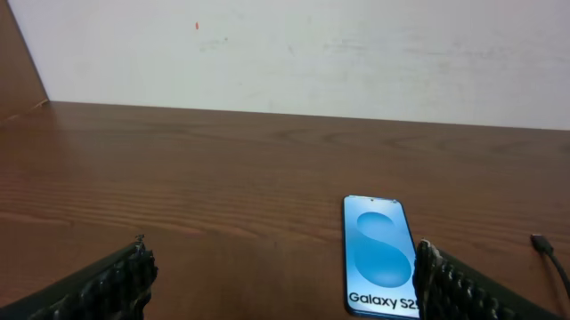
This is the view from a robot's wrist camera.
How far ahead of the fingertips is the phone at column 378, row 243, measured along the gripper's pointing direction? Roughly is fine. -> 7in
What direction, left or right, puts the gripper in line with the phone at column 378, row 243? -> right
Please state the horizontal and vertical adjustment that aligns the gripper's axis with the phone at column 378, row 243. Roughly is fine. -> right: 4in; down: 6in
